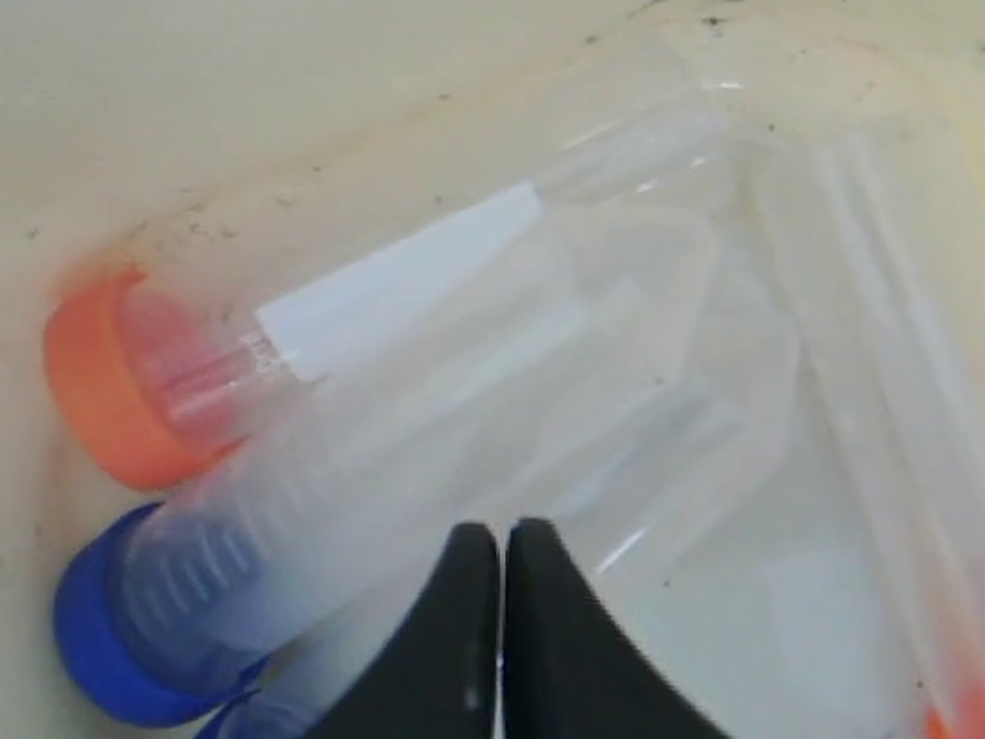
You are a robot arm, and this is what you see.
Robot, is the blue cap at (93, 651) under 1 inch from your finger tips? Yes or no?

no

If I want the jaws centered on the orange-red cap at (117, 423) vertically in the wrist view, how far up or down do I go? (in inches) Just the number. Use signs: + is down.

-0.6

What's the horizontal offset of the orange-red cap at (117, 423) from the tool tip in this view? (in inches) Just the number. Count right as positive.

-2.2

